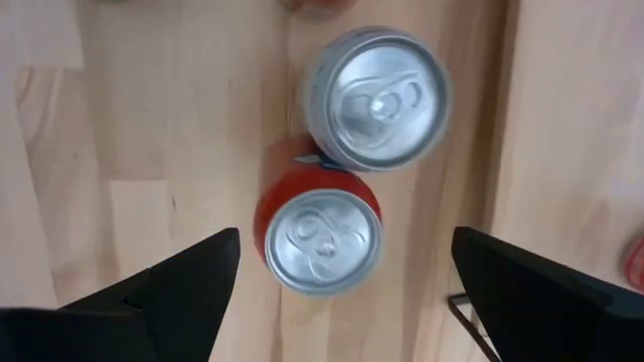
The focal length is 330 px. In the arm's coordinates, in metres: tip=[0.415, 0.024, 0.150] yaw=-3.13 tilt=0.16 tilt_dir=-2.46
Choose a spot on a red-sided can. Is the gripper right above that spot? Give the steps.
Red-sided can: pixel (318, 229)
Where the gripper would land: (333, 203)
Gap right in the image ≈ -0.006 m
Gap up in the image ≈ -0.012 m
Image right, in the arm's axes = (cos(yaw), sin(yaw)) = (cos(-3.13), sin(-3.13)) = (-1.000, -0.012)
Image up, in the arm's axes = (-sin(yaw), cos(yaw)) = (0.012, -1.000)
Move = gap right * image right + gap up * image up = -0.006 * (-1.000, -0.012) + (-0.012) * (0.012, -1.000) = (0.006, 0.012) m
Goal = tip + move = (0.415, 0.024) + (0.006, 0.012) = (0.421, 0.036) m
Length of the move = sqrt(0.006^2 + 0.012^2) = 0.013 m
Lined up (within 0.02 m)? 0.013 < 0.02, so yes
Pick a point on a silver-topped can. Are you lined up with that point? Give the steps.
Silver-topped can: pixel (376, 85)
Where the gripper would land: (333, 203)
Gap right in the image ≈ 0.017 m
Gap up in the image ≈ 0.051 m
Image right, in the arm's axes = (cos(yaw), sin(yaw)) = (cos(-3.13), sin(-3.13)) = (-1.000, -0.012)
Image up, in the arm's axes = (-sin(yaw), cos(yaw)) = (0.012, -1.000)
Move = gap right * image right + gap up * image up = 0.017 * (-1.000, -0.012) + 0.051 * (0.012, -1.000) = (-0.016, -0.051) m
Goal = tip + move = (0.415, 0.024) + (-0.016, -0.051) = (0.399, -0.027) m
Length of the move = sqrt((-0.016)^2 + (-0.051)^2) = 0.053 m
Lined up (within 0.02 m)? 0.053 >= 0.02, so no
